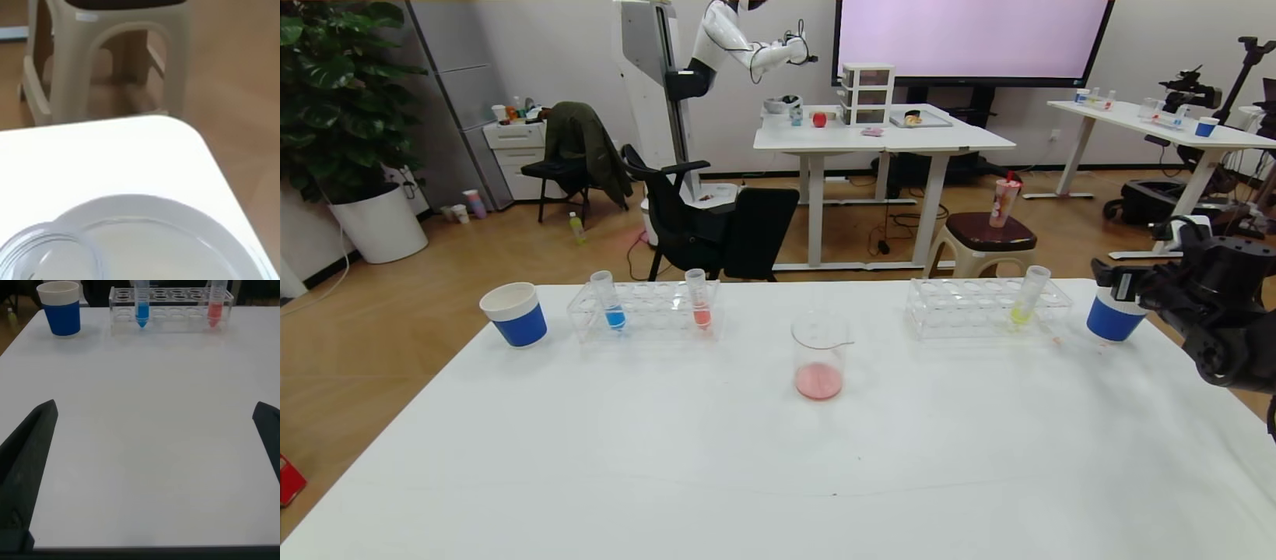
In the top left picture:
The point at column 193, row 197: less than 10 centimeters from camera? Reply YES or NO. NO
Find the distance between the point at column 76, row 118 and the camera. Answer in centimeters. around 110.4 centimeters
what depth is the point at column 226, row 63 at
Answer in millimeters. around 1661 millimeters
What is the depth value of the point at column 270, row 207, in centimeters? around 123.0 centimeters
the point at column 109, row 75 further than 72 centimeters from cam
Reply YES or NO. YES
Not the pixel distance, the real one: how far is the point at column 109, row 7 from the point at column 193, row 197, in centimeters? around 75.4 centimeters
